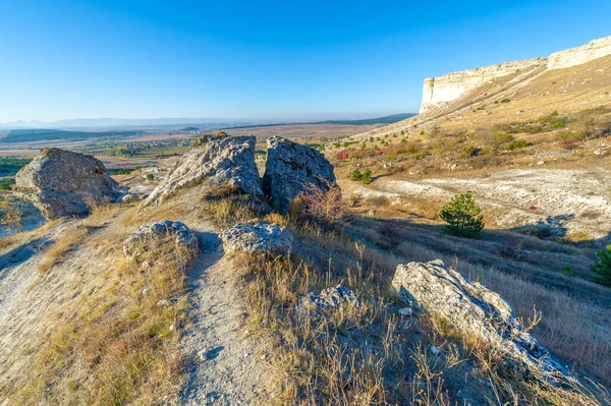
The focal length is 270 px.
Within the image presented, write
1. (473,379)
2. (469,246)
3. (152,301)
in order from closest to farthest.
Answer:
(473,379), (152,301), (469,246)

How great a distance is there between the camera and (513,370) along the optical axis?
12.7 ft

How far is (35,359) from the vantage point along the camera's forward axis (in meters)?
4.89

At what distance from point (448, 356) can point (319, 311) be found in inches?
80.3

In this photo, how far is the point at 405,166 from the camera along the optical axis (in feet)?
124

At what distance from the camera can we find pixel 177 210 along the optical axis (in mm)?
10547

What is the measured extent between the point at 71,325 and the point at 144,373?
2.84 m

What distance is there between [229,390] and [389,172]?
37.6 m

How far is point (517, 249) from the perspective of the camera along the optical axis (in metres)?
16.4

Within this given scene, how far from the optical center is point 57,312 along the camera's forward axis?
6410 mm

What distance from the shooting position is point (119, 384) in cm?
365

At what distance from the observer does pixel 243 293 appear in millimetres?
5078

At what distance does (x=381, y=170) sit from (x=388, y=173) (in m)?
1.60

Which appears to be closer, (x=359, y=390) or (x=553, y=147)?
(x=359, y=390)

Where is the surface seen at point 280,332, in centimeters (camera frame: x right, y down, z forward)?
(-38, 197, 405)

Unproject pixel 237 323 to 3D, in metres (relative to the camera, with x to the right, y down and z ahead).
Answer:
(-1.12, 1.99, 4.40)

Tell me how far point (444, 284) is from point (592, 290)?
11838 mm

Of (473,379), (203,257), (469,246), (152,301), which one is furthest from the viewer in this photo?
(469,246)

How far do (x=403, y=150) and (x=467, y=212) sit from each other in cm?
2823

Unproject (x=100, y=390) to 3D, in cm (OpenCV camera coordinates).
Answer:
(-277, 253, 359)

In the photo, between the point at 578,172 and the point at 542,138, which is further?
the point at 542,138

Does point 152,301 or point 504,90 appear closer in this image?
point 152,301

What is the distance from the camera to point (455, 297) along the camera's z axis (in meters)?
5.02
